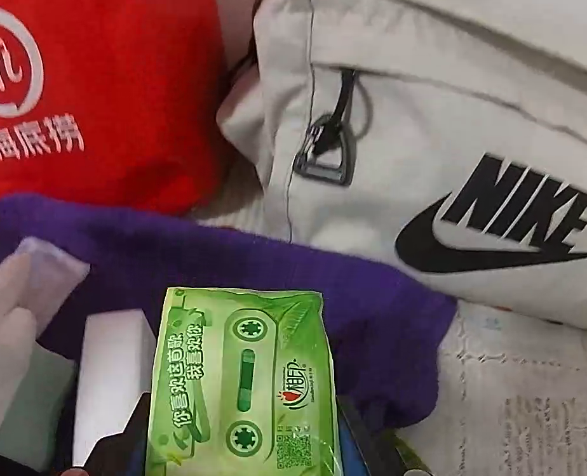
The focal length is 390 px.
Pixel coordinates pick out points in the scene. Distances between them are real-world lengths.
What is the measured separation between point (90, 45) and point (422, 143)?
18.3 centimetres

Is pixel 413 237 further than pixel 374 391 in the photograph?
Yes

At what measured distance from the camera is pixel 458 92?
175 millimetres

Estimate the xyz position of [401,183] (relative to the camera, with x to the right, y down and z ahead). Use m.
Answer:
(0.055, -0.029, 0.195)

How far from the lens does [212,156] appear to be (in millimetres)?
276

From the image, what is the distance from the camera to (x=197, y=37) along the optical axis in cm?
23.1

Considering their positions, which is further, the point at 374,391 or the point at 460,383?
the point at 460,383

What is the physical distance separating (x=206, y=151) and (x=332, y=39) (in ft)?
0.396

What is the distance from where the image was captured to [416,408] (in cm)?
16.3

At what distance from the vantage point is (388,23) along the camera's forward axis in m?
0.175

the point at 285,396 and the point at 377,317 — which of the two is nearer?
the point at 285,396

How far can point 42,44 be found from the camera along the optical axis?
0.568ft

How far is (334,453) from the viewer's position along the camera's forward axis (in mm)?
91

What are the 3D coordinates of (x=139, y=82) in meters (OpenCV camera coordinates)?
(-0.083, -0.092, 0.198)

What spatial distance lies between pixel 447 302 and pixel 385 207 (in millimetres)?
72

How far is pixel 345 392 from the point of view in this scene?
7.27 inches

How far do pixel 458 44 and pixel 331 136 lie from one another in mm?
86

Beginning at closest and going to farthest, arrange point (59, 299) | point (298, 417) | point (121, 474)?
point (121, 474) < point (298, 417) < point (59, 299)

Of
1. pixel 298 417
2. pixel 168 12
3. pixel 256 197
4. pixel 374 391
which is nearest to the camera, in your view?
pixel 298 417

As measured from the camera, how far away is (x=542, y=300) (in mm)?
209

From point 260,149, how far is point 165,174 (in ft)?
0.214

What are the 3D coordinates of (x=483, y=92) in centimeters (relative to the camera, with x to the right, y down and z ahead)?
(9.6, -7.6, 17.2)

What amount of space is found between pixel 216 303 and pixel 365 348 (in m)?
0.102
